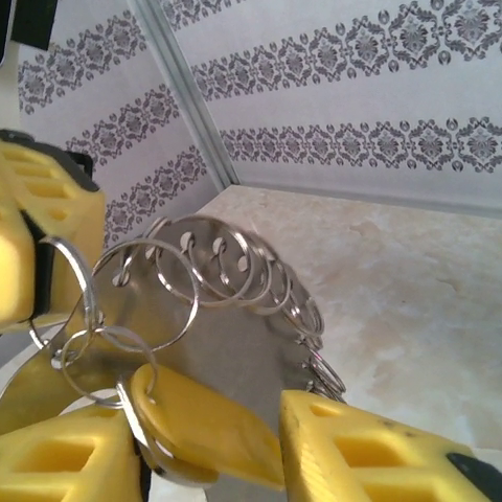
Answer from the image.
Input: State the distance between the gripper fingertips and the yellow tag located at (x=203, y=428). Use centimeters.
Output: roughly 0.6 cm
